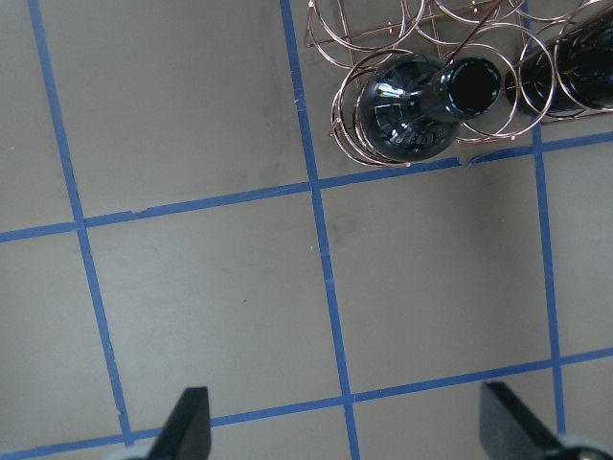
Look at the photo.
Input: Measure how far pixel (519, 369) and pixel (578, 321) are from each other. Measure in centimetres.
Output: 8.4 centimetres
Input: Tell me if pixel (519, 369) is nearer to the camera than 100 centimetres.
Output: yes
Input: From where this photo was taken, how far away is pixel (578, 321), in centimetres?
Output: 49.0 centimetres
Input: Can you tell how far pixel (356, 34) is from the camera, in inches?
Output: 17.3 inches
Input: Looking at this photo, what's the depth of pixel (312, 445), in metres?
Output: 0.497 metres
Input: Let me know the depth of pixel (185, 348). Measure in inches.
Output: 18.8 inches
